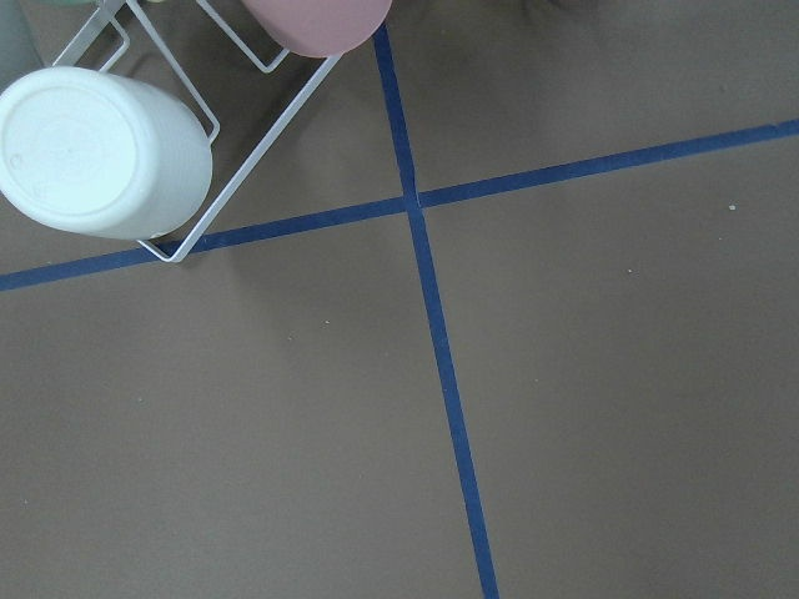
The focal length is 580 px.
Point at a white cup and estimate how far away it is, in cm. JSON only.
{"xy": [106, 155], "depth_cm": 20.2}
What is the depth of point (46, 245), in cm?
35.6
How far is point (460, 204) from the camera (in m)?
0.360
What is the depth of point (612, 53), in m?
0.360
